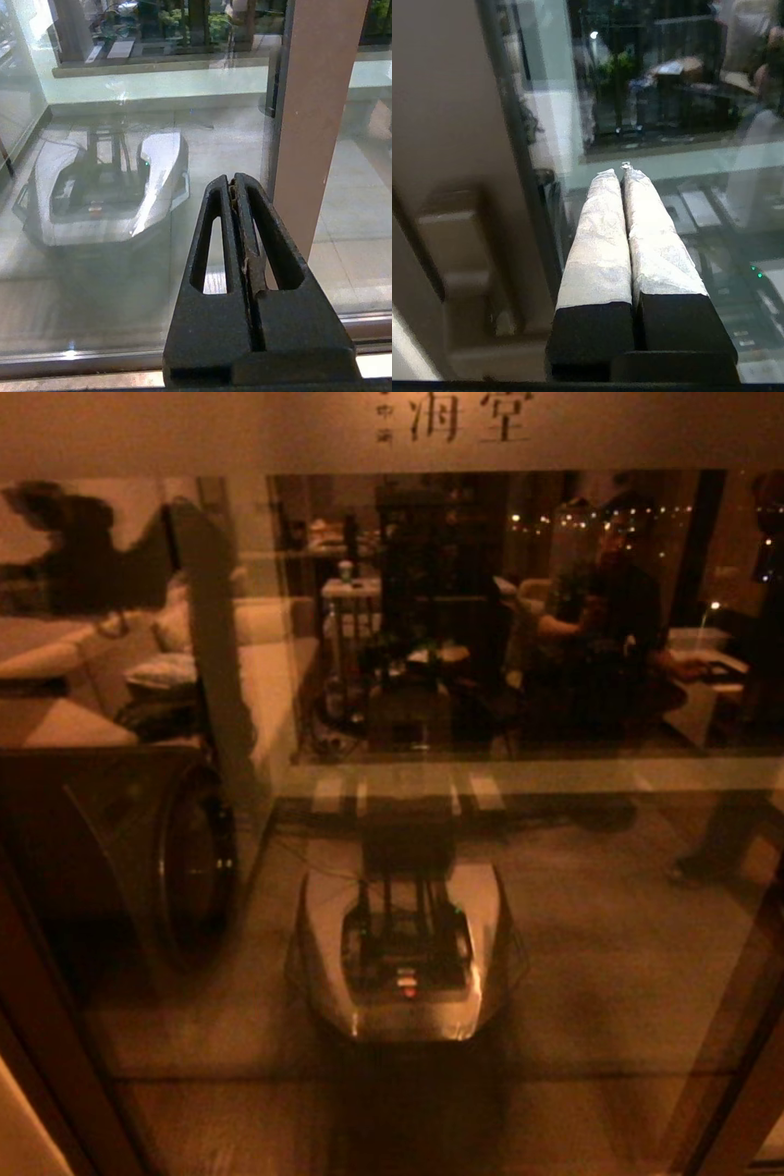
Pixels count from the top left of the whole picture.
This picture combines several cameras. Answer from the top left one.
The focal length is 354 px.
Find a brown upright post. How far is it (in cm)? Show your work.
Location: (316, 109)
Endpoints: (275, 115), (339, 129)
Span in pixels = √((339 − 275)² + (129 − 115)²) = 66 px
Actual span ≈ 10.0 cm
Distance from the camera = focal length × actual span ÷ span in pixels = 354 × 10.0 ÷ 66 = 53.6 cm
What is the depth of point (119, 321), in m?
1.065
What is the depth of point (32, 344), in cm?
112.4
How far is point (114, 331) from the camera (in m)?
1.109
